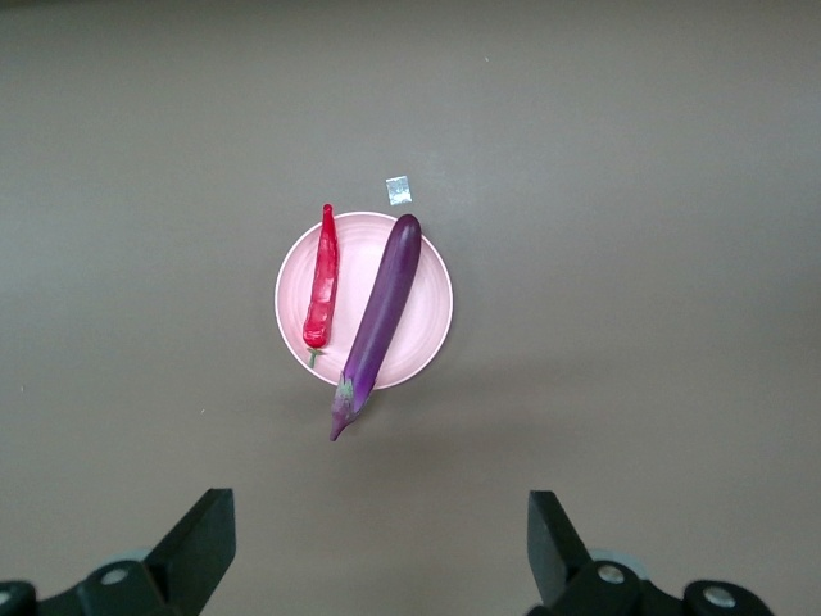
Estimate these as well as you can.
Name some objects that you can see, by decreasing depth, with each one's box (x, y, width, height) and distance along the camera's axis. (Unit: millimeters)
small silver square: [386, 176, 26, 29]; 563 mm
pink plate: [275, 212, 178, 177]; 561 mm
red chili pepper: [303, 204, 36, 164]; 545 mm
purple eggplant: [330, 214, 92, 226]; 528 mm

